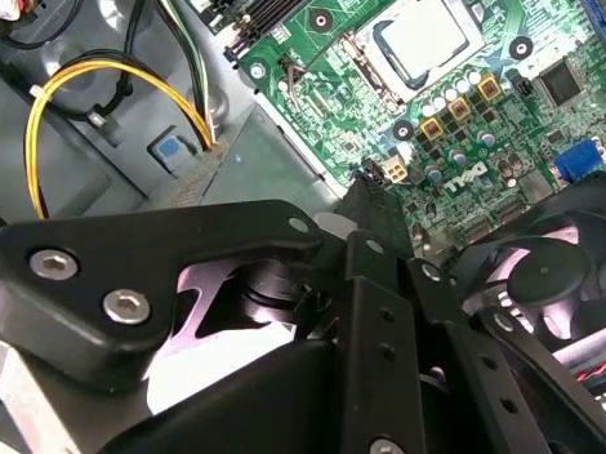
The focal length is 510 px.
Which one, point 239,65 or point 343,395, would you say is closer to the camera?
point 343,395

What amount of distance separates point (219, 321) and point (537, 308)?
154 mm

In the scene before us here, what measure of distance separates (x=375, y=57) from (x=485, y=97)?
0.063m

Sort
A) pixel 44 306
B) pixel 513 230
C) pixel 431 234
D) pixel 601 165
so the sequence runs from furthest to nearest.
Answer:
pixel 431 234, pixel 601 165, pixel 513 230, pixel 44 306

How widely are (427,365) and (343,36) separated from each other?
208 mm

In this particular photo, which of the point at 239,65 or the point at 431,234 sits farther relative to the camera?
the point at 431,234

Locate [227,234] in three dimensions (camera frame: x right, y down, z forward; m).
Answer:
(-0.015, 0.001, 0.103)

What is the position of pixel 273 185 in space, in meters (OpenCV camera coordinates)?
(-0.014, -0.021, 0.255)

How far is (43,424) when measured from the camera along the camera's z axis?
74mm

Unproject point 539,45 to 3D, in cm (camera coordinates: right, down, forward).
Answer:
(12.4, -9.5, 26.1)

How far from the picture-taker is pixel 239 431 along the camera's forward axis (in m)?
0.067

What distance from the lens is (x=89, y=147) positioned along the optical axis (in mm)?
324

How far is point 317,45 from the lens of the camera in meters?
0.273

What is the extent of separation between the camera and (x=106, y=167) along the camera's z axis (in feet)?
1.073

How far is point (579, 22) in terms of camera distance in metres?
0.254

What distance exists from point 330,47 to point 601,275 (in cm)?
17.3

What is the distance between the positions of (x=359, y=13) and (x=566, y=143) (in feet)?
0.455

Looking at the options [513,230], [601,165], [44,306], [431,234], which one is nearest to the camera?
[44,306]

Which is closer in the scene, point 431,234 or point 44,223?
point 44,223

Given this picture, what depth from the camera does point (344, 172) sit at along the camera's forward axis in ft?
1.009

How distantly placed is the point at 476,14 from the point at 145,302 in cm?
24.0

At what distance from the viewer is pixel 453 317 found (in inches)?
4.40

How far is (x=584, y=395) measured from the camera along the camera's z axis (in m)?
0.103
